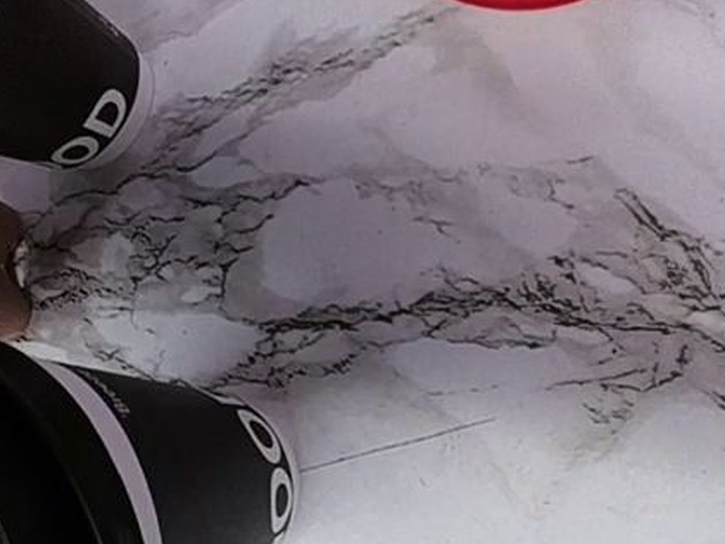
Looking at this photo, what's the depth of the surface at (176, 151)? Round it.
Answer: 23 cm
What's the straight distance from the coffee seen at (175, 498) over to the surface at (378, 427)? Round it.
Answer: 9 cm
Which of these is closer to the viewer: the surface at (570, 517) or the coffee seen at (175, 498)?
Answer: The coffee seen at (175, 498)
